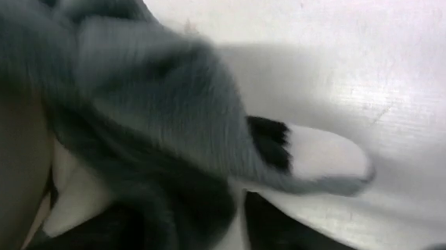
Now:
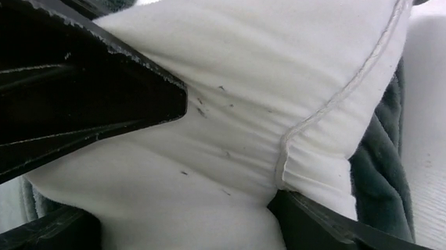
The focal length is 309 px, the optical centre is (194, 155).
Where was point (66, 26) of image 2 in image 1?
moved
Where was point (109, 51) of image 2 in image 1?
moved
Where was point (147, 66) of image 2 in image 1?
moved
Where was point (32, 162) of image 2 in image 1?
moved
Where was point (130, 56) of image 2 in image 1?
moved
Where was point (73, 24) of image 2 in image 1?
moved
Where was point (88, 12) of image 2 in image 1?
moved
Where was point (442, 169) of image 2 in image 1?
[273, 67]
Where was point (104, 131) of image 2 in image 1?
moved
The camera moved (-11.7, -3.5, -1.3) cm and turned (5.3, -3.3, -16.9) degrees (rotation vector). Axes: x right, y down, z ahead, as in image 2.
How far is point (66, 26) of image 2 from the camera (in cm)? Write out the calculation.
Match in image 1: it moved, so can't triangulate
Estimated depth ≈ 6.6 cm
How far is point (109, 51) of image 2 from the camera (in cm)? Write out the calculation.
Match in image 1: it moved, so can't triangulate
Estimated depth ≈ 7.4 cm
